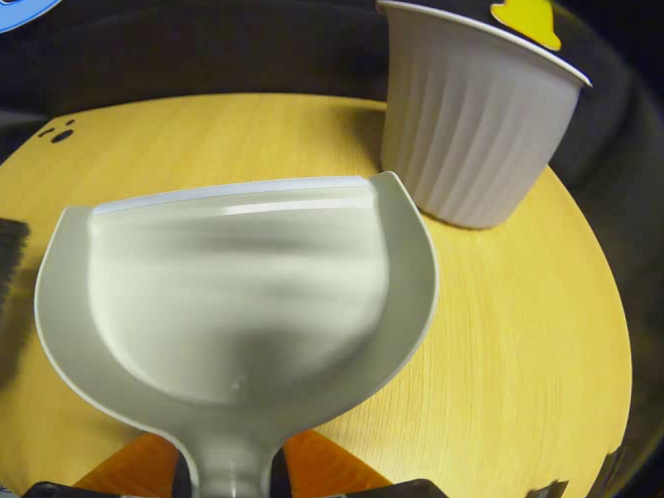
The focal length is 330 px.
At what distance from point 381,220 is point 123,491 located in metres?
0.176

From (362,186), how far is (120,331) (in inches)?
6.11

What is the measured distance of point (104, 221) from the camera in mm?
142

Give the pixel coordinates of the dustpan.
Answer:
[239, 291]

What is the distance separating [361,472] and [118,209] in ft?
0.597

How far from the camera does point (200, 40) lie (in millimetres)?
324

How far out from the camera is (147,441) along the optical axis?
0.277 ft

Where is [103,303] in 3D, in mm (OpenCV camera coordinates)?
(-113, 30, 127)

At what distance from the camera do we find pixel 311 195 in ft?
0.548

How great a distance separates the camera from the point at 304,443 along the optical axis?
0.328 feet

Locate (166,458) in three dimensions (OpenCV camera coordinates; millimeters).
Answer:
(-51, 83, 76)

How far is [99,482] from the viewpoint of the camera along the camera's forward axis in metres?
0.051

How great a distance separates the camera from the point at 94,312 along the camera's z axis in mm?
123

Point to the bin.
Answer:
(468, 112)

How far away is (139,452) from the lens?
2.97 inches

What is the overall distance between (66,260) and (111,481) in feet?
0.410
